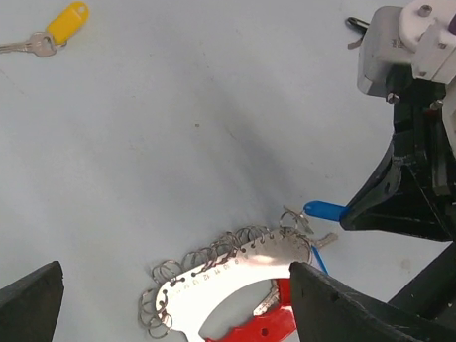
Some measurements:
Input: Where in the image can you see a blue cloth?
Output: blue cloth not visible
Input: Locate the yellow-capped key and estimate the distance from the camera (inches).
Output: (66,23), 14.2 inches
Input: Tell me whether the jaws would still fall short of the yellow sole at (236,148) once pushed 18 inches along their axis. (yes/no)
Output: not in view
